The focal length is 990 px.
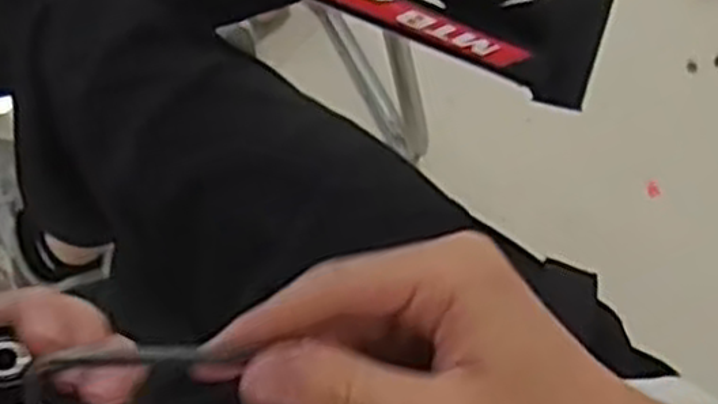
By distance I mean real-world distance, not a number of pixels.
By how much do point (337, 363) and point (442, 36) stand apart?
2.053ft

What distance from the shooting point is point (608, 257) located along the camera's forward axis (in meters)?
1.221

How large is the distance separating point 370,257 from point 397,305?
0.67 inches

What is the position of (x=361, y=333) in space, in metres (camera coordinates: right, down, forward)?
(0.001, 0.040, 0.305)

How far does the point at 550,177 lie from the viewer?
128.0 centimetres

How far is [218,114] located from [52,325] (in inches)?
8.98

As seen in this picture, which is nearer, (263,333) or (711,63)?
(263,333)

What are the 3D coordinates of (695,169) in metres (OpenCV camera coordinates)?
(0.439, -0.042, 1.251)

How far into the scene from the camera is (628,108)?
1.303m

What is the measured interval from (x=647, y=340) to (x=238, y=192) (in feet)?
2.601

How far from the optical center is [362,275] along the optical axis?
0.303 meters

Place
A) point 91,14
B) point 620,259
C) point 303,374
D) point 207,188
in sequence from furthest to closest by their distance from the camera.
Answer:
point 620,259 → point 91,14 → point 207,188 → point 303,374

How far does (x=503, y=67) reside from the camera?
87.8cm

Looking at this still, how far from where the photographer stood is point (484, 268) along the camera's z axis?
29.9 centimetres

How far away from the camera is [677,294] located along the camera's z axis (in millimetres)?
1171

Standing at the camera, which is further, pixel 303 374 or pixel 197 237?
pixel 197 237

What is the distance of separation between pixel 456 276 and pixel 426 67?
3.215ft

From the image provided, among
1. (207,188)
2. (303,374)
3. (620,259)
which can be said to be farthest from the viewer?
(620,259)

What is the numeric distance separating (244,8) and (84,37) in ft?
1.180

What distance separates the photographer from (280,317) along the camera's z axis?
0.991 ft

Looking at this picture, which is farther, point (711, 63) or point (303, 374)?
point (711, 63)

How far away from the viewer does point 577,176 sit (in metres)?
1.275

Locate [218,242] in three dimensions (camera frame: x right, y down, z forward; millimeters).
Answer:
(-71, 21, 516)
